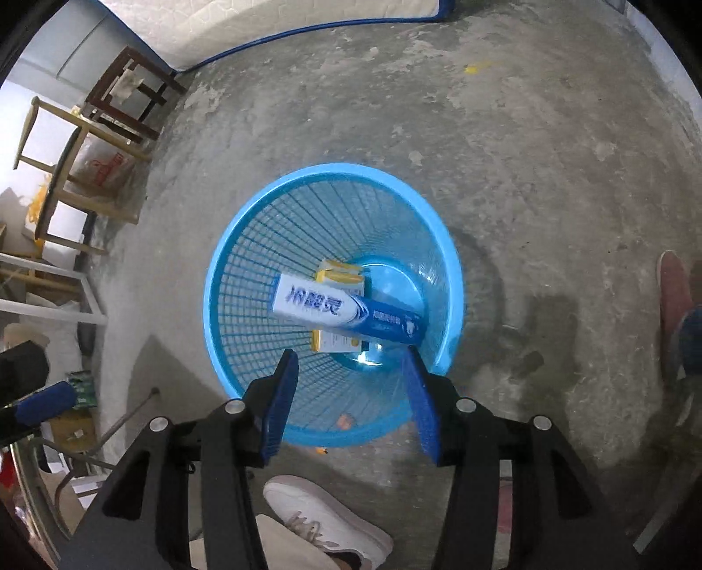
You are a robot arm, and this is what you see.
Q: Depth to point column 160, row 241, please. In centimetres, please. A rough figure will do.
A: 64cm
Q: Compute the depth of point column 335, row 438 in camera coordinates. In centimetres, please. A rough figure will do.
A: 19cm
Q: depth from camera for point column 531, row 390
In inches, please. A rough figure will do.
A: 12in
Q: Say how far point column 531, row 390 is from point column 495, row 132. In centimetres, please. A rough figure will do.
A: 42cm
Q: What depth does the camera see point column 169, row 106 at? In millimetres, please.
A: 866mm
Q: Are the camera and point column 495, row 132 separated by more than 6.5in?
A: yes
